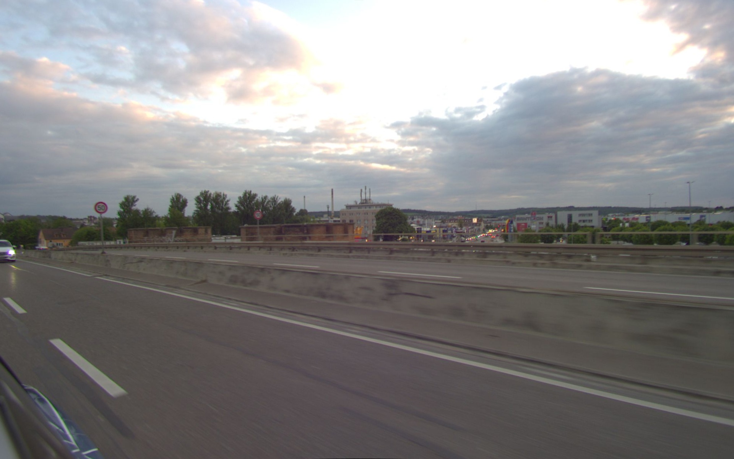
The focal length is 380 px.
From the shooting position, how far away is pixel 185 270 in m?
12.1

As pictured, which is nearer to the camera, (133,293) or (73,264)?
(133,293)

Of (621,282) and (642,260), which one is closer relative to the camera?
(621,282)

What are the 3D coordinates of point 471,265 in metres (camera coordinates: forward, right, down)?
(14.58, 4.21, 1.38)

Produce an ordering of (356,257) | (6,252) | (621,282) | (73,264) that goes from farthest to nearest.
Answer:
(6,252) > (73,264) > (356,257) > (621,282)

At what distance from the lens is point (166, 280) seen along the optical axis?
12230 mm

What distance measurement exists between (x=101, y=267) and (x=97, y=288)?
7804 mm

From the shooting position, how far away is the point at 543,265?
43.1 feet

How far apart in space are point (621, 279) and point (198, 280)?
1153 centimetres

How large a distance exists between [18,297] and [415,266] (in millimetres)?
12112

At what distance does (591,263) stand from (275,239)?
21620 millimetres

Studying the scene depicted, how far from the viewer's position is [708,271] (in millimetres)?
10354

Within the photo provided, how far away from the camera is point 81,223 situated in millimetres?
18765

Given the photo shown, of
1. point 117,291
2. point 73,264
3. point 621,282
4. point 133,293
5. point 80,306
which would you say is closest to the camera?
point 80,306

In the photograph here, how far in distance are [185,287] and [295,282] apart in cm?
427

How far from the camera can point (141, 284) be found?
12.5 metres

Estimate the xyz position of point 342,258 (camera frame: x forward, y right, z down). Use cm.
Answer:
(1964, -97, 152)

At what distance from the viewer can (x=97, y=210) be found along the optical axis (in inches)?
750

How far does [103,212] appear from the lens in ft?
63.1

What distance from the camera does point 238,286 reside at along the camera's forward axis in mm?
9741

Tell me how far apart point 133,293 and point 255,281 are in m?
3.56

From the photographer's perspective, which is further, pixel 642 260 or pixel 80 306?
pixel 642 260

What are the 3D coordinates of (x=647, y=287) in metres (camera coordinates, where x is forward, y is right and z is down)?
(8.35, 6.26, 1.26)
